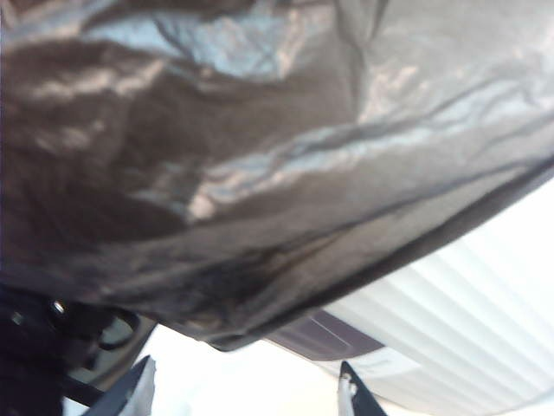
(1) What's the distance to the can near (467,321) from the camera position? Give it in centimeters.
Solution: 15.2 cm
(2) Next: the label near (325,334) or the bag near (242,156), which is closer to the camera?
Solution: The bag
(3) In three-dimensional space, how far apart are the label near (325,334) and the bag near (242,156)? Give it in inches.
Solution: 4.1 in
